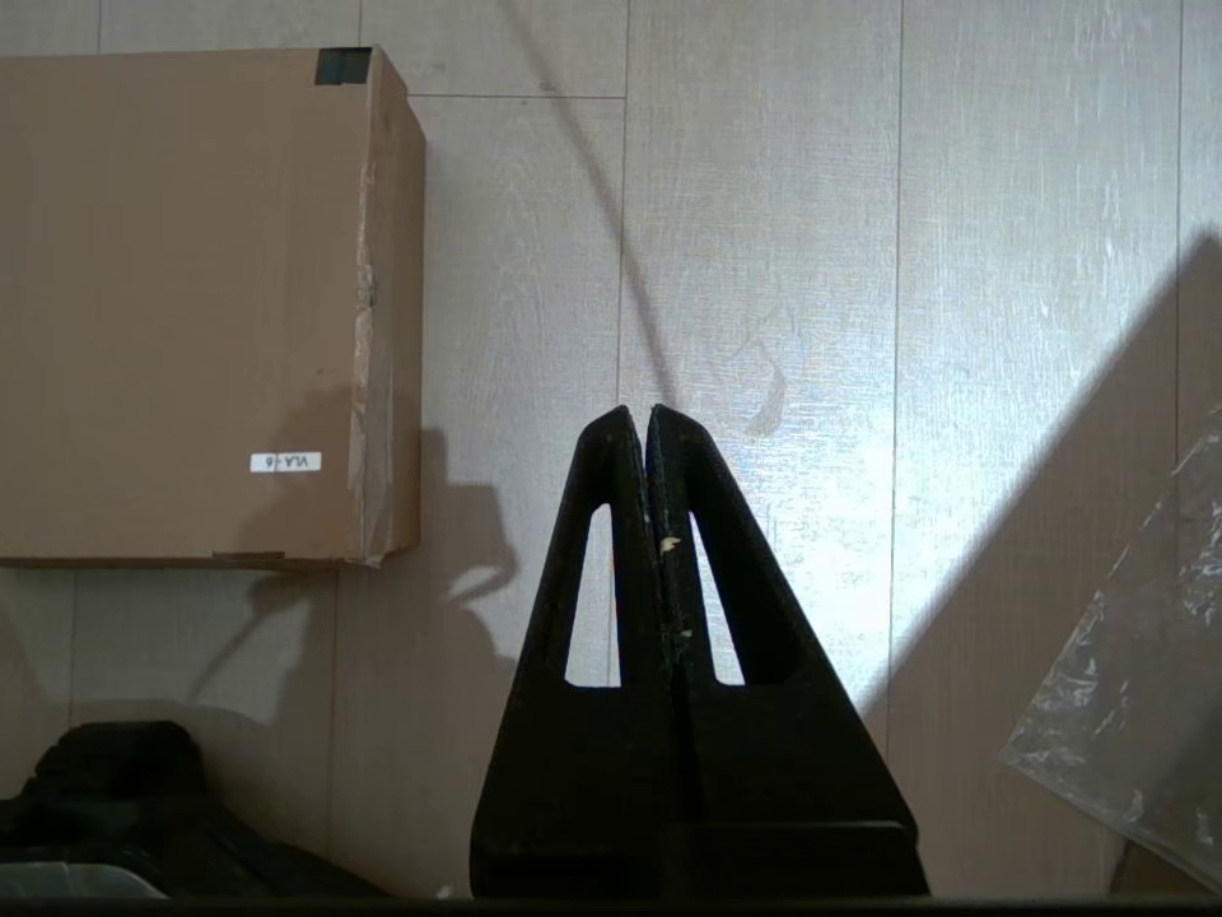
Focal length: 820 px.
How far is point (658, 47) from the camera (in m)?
0.600
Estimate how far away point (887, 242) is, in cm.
59.7
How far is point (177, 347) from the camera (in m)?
0.474
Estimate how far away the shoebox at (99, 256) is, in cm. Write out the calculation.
Actual size ~ 30.7 cm
Edges: (98, 567), (101, 57)
Apparent size = sqrt((101 - 98)**2 + (567 - 57)**2) = 510 px
Depth = focal length * actual size / apparent size = 820 * 30.7 / 510 = 49.4 cm
